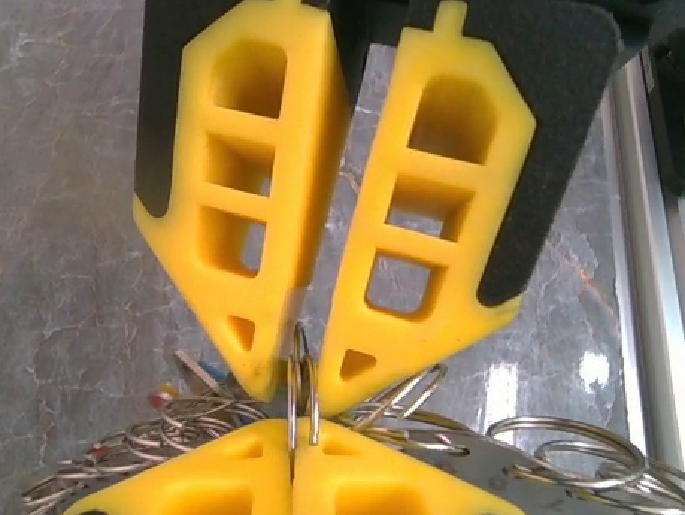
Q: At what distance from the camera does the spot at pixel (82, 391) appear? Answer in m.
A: Depth: 0.220 meters.
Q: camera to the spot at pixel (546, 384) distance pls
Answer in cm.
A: It's about 25.9 centimeters away.
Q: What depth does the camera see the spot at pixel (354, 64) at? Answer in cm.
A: 11.1 centimeters, roughly.
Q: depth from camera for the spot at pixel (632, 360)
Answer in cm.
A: 27.4 centimeters or so.
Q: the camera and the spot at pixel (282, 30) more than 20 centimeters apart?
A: no
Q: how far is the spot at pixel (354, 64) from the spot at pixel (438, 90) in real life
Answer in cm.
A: My estimate is 3.7 centimeters.
